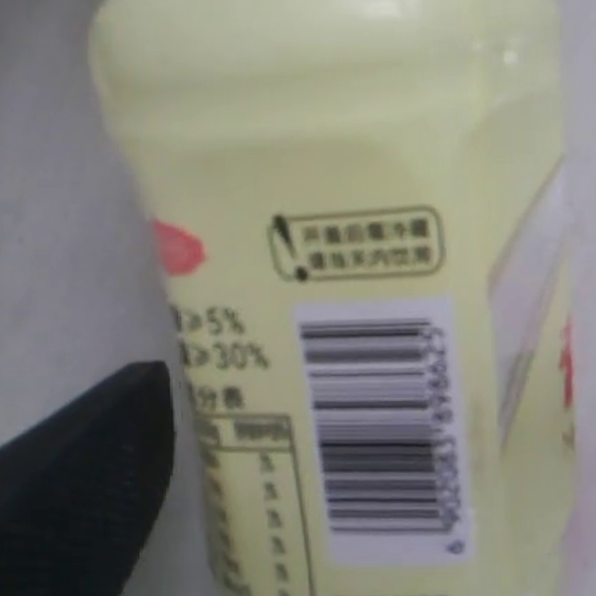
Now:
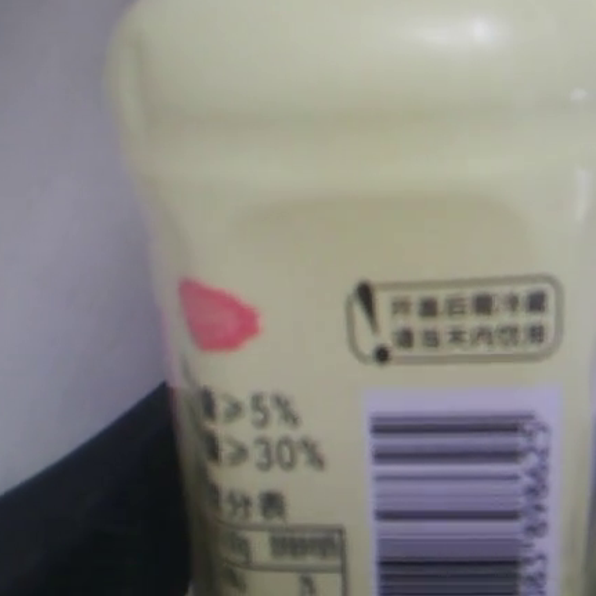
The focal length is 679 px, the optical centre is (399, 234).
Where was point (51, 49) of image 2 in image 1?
[55, 61]
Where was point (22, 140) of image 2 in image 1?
[35, 142]
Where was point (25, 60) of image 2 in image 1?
[33, 72]
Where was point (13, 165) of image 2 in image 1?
[27, 165]
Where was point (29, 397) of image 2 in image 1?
[53, 372]
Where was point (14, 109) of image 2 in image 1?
[26, 116]
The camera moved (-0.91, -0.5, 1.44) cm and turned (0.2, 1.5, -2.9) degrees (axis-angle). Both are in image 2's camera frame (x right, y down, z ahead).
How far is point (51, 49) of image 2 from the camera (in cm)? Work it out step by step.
Match in image 1: (55, 61)
Lens distortion: small
Without the rotation = (55, 61) rotated by (-0.2, -1.5, 2.9) degrees = (42, 43)
Shift in x = 42 - 51 = -9 px, too small to triangulate
Depth ~ 11.4 cm
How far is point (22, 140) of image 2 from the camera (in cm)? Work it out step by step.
Match in image 1: (35, 142)
Lens distortion: small
Without the rotation = (35, 142) rotated by (-0.2, -1.5, 2.9) degrees = (17, 124)
Shift in y = 124 - 140 = -16 px
Pixels from centre = 124 - 234 = -110 px
Depth = (focal length * move down - pixels from centre * move ahead) / shift = (679 * (-0.5) - (-110) * 1.44) / (-16) = (-339.5 - (-158.4)) / (-16) = -181.1 / (-16) = 11.3 cm
